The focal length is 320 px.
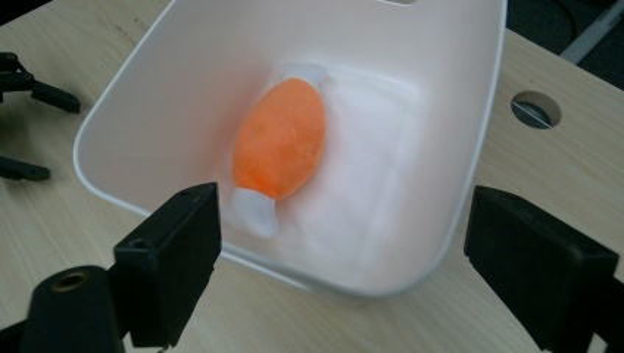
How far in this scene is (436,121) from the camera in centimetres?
29.9

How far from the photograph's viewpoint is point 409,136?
31.5cm

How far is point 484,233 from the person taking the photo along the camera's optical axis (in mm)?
90

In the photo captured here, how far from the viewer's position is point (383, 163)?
1.001 ft

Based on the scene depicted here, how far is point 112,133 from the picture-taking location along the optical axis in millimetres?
178

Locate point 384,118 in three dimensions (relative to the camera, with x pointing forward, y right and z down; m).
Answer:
(0.326, 0.075, -0.059)

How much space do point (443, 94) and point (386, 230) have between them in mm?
138

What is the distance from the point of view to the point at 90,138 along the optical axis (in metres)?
0.165

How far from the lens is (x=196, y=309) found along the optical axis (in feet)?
0.854

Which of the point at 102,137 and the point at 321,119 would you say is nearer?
the point at 102,137

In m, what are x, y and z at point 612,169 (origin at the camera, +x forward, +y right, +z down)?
(0.295, 0.279, -0.006)

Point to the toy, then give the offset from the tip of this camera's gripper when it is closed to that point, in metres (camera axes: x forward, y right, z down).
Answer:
(280, 144), offset (0.150, -0.034, -0.032)

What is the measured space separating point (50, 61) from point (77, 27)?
0.060 meters

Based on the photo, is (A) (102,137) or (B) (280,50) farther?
(B) (280,50)

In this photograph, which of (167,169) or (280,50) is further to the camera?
(280,50)

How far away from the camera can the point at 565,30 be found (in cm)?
130.3

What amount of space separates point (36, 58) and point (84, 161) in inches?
13.92

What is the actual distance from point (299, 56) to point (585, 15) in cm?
157.2

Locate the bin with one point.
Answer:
(483, 111)
